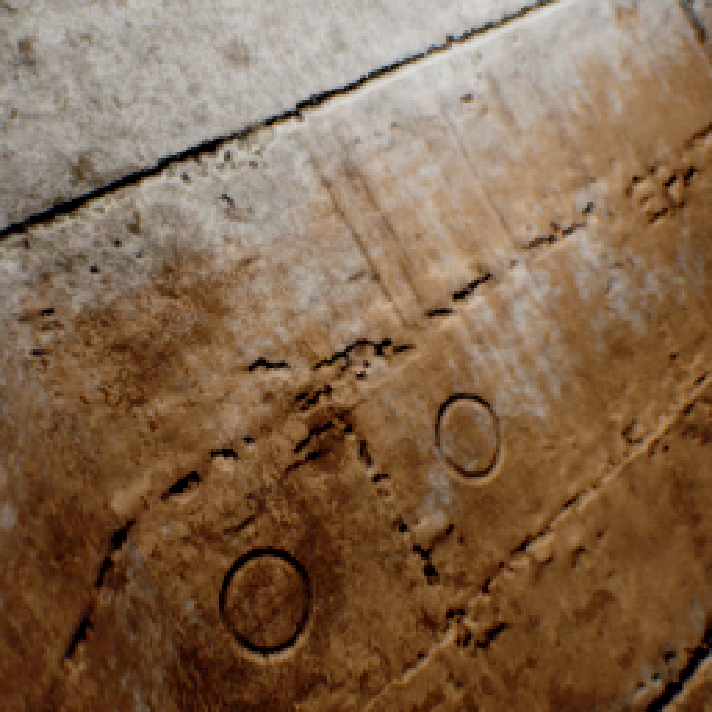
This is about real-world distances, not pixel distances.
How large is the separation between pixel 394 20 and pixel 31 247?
67 cm

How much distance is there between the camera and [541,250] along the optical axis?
4.55 ft

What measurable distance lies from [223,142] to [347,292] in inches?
9.8

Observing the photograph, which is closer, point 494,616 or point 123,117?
point 123,117

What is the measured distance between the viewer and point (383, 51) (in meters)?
1.29

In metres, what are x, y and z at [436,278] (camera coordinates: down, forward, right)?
(-0.11, 1.25, 0.11)

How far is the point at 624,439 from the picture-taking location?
1402 mm

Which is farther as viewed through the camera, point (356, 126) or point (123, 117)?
point (356, 126)

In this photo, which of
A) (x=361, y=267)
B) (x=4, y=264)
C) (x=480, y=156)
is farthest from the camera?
(x=480, y=156)

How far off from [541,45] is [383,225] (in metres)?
0.51

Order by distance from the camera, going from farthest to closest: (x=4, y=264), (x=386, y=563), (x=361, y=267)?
1. (x=361, y=267)
2. (x=386, y=563)
3. (x=4, y=264)

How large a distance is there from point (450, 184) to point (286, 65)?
0.30 metres

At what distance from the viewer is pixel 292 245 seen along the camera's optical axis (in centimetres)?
113

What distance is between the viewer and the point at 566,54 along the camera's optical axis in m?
1.52

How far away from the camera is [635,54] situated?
1633mm

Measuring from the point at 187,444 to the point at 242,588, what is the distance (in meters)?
0.17

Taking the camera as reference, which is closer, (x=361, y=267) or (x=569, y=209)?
(x=361, y=267)

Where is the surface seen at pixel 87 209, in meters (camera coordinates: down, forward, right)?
(-0.17, 0.98, -0.31)

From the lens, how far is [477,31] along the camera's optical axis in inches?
55.5

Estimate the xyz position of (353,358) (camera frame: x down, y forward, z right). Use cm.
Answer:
(0, 114, -1)

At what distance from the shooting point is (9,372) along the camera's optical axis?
2.93ft

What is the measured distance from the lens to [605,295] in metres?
1.45

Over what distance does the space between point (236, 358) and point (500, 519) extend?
44 centimetres
